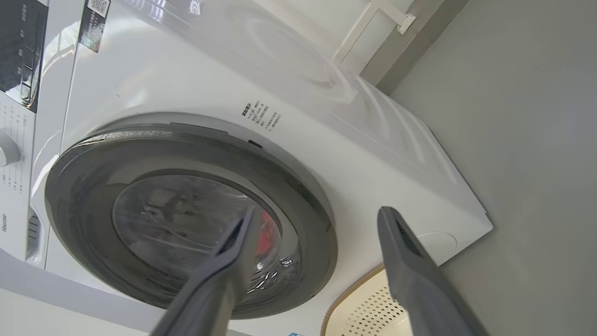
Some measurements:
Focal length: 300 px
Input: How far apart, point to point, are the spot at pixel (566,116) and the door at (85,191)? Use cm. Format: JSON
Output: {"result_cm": 83.0}
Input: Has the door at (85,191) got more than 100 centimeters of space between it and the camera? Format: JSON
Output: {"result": false}
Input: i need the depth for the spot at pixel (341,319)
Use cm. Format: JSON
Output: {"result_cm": 64.1}
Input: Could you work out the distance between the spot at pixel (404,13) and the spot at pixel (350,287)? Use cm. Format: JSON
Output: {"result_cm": 117.9}
